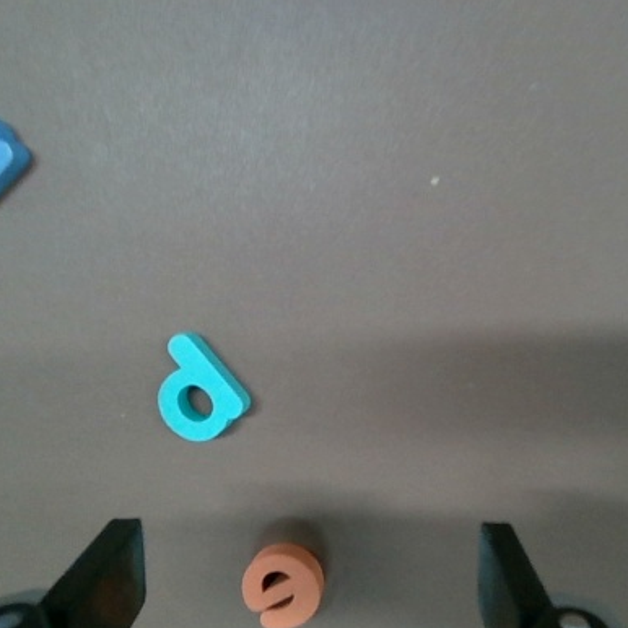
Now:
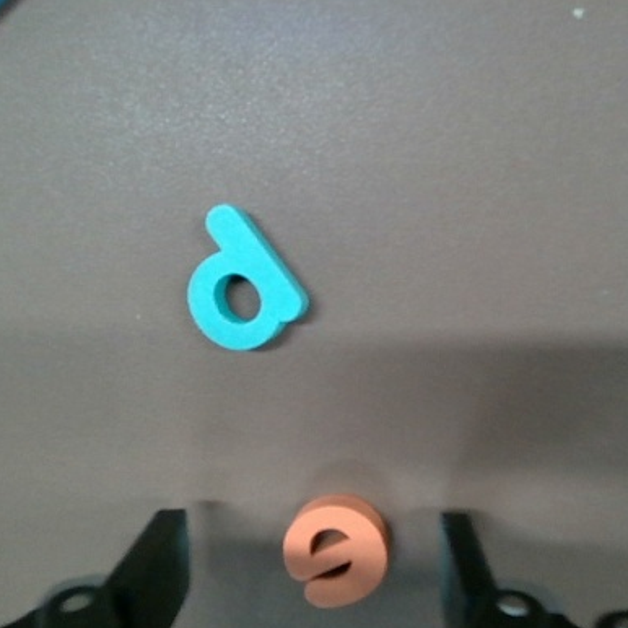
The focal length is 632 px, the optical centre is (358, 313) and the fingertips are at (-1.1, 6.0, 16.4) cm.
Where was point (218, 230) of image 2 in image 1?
[178, 352]
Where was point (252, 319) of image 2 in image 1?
[207, 418]
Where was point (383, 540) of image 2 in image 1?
[316, 578]
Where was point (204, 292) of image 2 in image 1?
[169, 399]
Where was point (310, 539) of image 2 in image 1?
[262, 580]
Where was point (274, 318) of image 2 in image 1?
[223, 416]
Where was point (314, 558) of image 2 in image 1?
[265, 594]
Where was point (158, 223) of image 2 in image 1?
[133, 347]
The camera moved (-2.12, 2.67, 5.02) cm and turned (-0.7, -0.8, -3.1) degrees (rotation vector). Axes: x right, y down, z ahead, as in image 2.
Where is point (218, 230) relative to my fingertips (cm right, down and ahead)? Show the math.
In image 1: (178, 352)
Lens distortion: small
With the camera's turn undone = (178, 352) rotated by (0.7, 0.8, 3.1) degrees = (186, 335)
Shift in y = 335 - 230 = 105 px
Pixels from centre = 335 - 313 = 22 px
Depth = (focal length × move down - pixels from centre × move ahead) / shift = (632 × 2.67 - 22 × 5.02) / 105 = (1687.44 - 110.44) / 105 = 1577 / 105 = 15.0 cm
Right of the camera = (x - centre x) × depth / focal length = (218 - 358) × 15.0 / 632 = -3.3 cm
Down from the camera = (y - centre y) × depth / focal length = (230 - 313) × 15.0 / 632 = -2.0 cm
From the fingertips = (right, down, depth) - fingertips = (-3.3, -2.0, 15.0) - (-1.1, 6.0, 16.4) = (-2.2, -8.0, -1.4) cm
If I closed now, would that point be between the fingertips? no
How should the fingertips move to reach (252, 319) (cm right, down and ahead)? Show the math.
In image 1: (207, 418)
Lens distortion: small
With the camera's turn undone = (207, 418) rotated by (0.7, 0.8, 3.1) degrees = (211, 402)
Shift in y = 402 - 319 = 83 px
Pixels from centre = 402 - 313 = 89 px
Depth = (focal length × move down - pixels from centre × move ahead) / shift = (632 × 2.67 - 89 × 5.02) / 83 = (1687.44 - 446.78) / 83 = 1240.66 / 83 = 14.9 cm
Right of the camera = (x - centre x) × depth / focal length = (252 - 358) × 14.9 / 632 = -2.5 cm
Down from the camera = (y - centre y) × depth / focal length = (319 - 313) × 14.9 / 632 = 0.1 cm
From the fingertips = (right, down, depth) - fingertips = (-2.5, 0.1, 14.9) - (-1.1, 6.0, 16.4) = (-1.4, -5.9, -1.5) cm
If I closed now, would that point be between the fingertips? no
